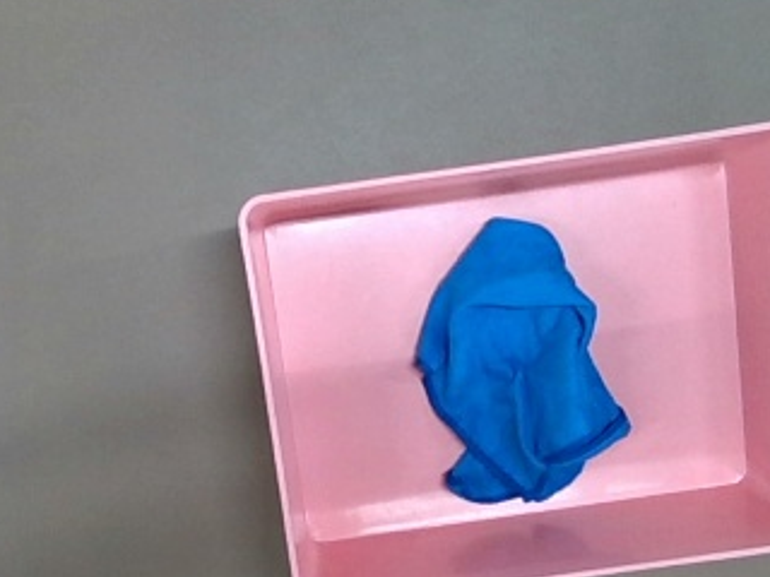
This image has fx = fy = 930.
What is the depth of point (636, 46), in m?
0.583
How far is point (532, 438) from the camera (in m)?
0.589
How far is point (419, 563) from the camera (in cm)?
58.5
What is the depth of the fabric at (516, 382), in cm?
59.8
